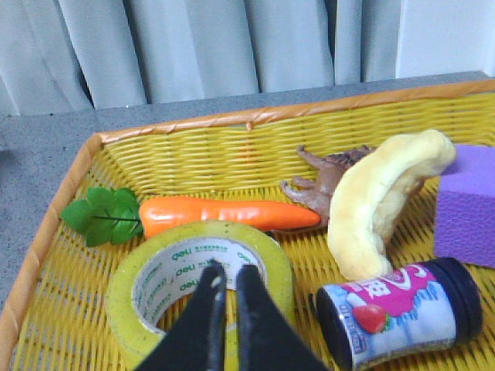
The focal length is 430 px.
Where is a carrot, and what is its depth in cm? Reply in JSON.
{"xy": [162, 213], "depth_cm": 34.3}
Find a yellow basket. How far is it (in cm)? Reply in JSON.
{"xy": [53, 349], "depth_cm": 25.1}
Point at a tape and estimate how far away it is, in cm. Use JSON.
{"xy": [162, 270], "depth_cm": 29.2}
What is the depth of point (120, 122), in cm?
59.1
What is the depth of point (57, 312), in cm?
27.1
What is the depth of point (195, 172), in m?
0.42
